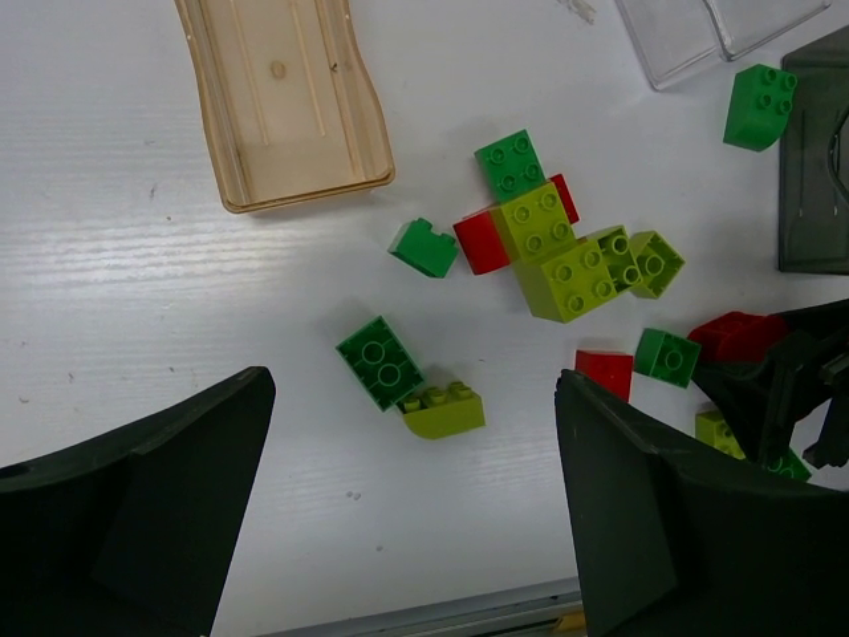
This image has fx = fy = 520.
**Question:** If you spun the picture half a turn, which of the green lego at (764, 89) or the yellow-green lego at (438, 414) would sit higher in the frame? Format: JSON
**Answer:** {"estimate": "the yellow-green lego"}

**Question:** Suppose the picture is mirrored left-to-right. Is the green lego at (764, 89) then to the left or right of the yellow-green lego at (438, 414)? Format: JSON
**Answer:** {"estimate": "left"}

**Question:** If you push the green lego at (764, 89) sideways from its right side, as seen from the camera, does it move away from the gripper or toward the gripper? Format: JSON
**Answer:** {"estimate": "toward the gripper"}

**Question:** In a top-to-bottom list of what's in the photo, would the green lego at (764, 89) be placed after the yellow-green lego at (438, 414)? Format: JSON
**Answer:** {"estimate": "no"}

